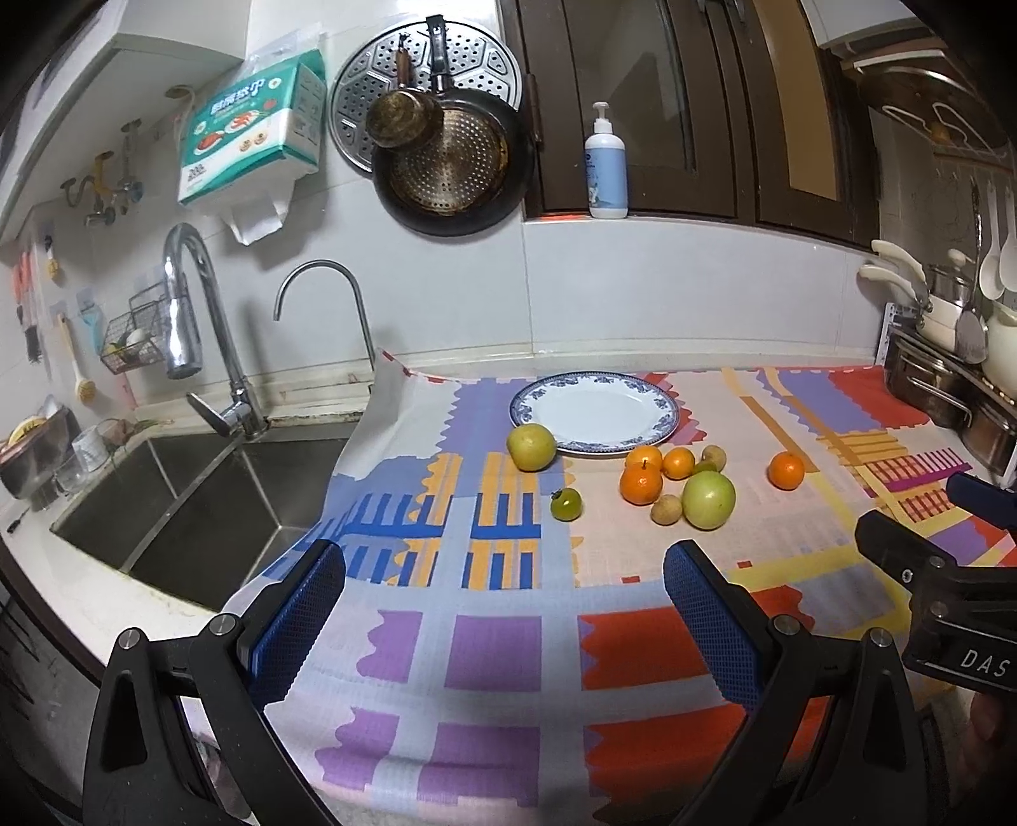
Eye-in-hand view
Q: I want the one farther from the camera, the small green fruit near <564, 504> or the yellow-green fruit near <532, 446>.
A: The yellow-green fruit
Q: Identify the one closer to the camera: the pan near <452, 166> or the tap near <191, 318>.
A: The tap
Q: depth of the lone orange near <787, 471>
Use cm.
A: 31.6cm
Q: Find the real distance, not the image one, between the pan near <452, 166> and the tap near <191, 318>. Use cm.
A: 37.4cm
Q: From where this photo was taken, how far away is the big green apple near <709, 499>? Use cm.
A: 28.8cm
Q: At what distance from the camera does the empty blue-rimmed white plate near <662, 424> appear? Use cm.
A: 44.2cm
